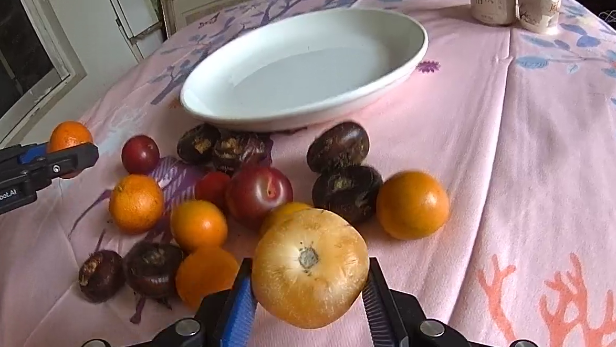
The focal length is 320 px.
Query: Determine the physical width of the yellow onion-like fruit at [310, 259]. (Unit: cm)
Result: Probably around 4 centimetres.
Query: camera to the plate distance pls
(Unit: cm)
Result: It's about 33 centimetres away.
Query: From where this photo was taken, how far away is the yellow onion-like fruit at [310, 259]? (Unit: cm)
Result: About 10 centimetres from the camera.
Query: What depth does the camera see the small orange at [413, 205] at? (Unit: cm)
Result: Close to 15 centimetres.
